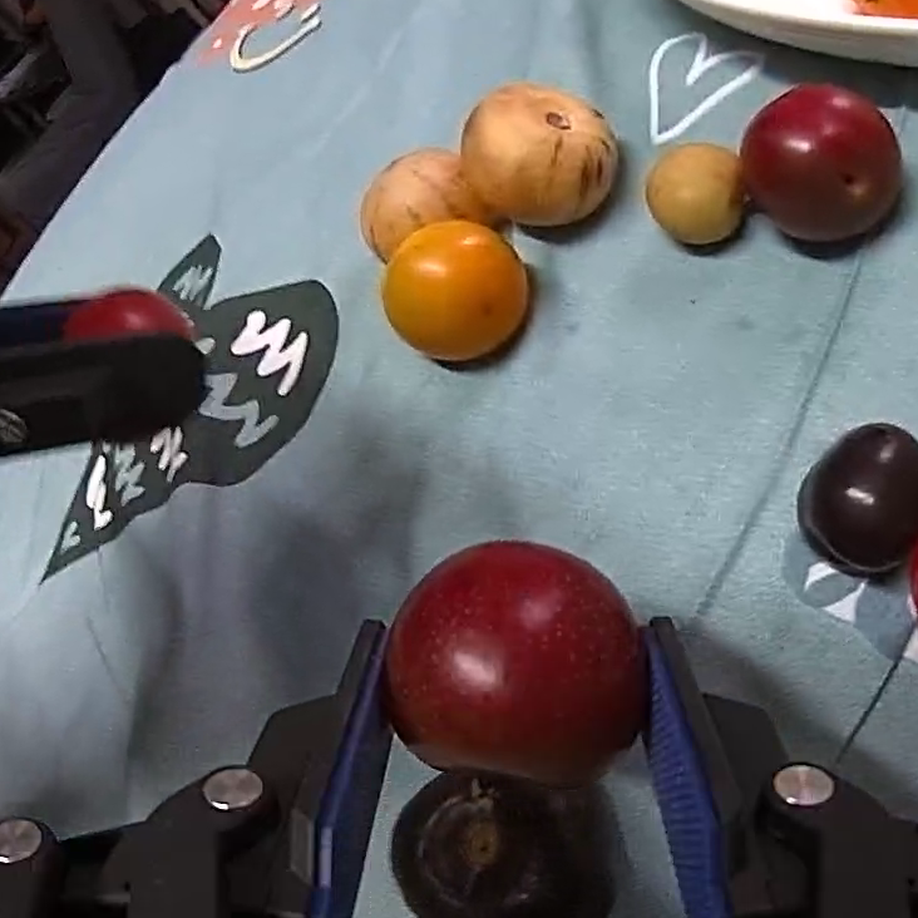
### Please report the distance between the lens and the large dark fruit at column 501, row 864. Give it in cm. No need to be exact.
about 13 cm

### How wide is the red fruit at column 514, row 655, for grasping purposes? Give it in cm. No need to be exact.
about 4 cm

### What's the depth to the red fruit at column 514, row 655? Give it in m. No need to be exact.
about 0.10 m

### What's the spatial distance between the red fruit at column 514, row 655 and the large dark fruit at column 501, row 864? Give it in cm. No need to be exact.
about 6 cm

